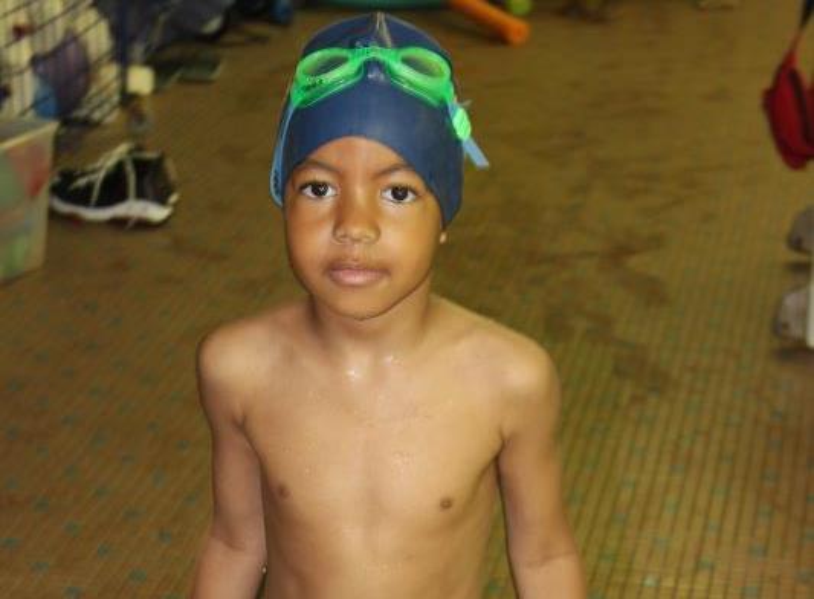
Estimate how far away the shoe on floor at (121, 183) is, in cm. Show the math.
Opposite edges: (49, 188), (178, 194)
True size ≈ 20.9 cm
Size in pixels = √((178 − 49)² + (194 − 188)²) = 129 px
Focal length ≈ 1690 px
Distance from the camera = focal length × true size / size in pixels = 1690 × 20.9 / 129 = 273.8 cm
